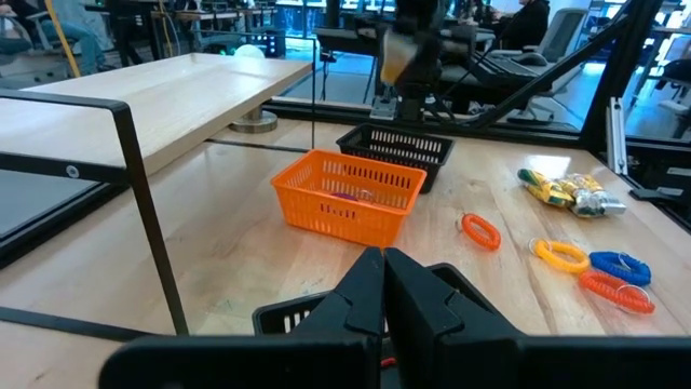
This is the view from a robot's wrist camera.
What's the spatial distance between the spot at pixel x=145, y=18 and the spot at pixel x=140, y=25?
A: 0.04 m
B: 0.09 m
B: 0.09 m
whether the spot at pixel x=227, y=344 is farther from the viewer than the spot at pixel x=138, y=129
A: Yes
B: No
B: No
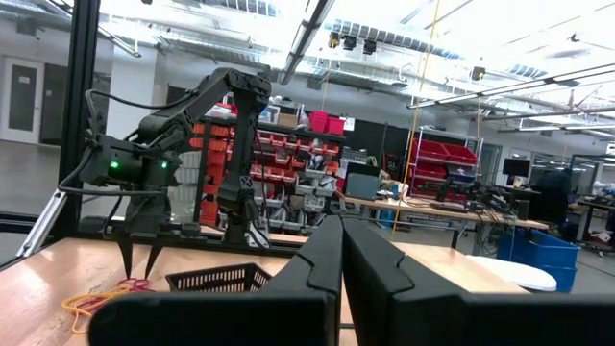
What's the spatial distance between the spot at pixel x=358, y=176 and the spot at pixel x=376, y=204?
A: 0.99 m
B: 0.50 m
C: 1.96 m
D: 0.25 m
D: 0.25 m
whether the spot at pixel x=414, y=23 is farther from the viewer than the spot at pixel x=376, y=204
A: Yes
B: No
A: Yes
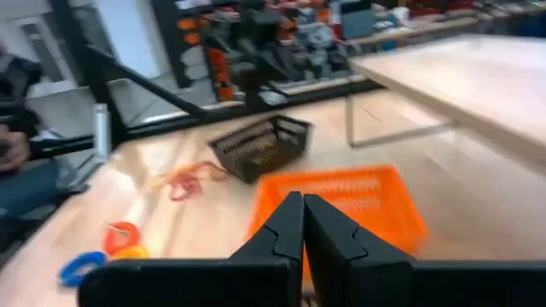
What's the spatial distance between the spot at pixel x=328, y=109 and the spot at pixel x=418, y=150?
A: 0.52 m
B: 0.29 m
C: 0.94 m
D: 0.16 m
B: 0.29 m
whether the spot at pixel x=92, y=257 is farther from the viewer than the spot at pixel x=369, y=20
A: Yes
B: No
B: No
